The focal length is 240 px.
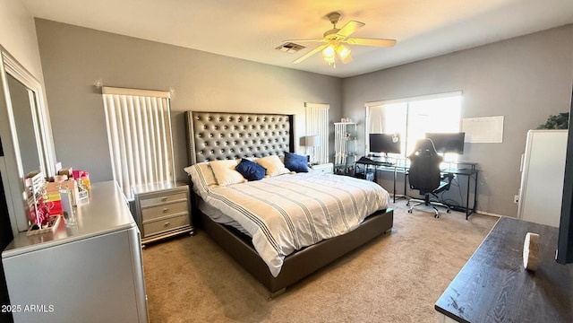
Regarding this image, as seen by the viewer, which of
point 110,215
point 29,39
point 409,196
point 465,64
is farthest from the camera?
point 409,196

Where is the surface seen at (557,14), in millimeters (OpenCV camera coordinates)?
(2949, -1594, 2570)

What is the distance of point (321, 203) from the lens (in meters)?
2.33

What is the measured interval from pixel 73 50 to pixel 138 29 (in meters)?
0.73

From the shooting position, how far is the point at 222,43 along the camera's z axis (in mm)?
3209

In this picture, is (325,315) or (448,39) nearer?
(325,315)

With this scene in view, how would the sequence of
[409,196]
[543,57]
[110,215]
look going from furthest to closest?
[409,196]
[543,57]
[110,215]

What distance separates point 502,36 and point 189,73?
14.2 feet

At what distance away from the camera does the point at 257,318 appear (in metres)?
1.74

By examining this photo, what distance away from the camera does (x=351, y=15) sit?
8.13 feet

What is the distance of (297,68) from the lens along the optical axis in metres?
4.59

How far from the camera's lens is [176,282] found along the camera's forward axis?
7.19 feet

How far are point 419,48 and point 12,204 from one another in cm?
453

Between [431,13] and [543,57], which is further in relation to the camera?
[543,57]

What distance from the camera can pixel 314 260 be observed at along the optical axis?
2160 mm

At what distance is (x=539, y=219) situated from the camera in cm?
258

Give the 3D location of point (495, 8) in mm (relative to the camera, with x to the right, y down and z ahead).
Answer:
(2109, -1540, 2381)

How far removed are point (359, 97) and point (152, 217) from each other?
14.7ft

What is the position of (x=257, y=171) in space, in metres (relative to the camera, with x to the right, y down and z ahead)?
(-0.42, 0.15, 3.39)

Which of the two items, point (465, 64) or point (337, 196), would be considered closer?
point (337, 196)

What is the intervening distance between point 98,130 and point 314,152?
3.66 meters

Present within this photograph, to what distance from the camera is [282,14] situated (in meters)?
2.42

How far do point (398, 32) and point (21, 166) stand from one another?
370 cm
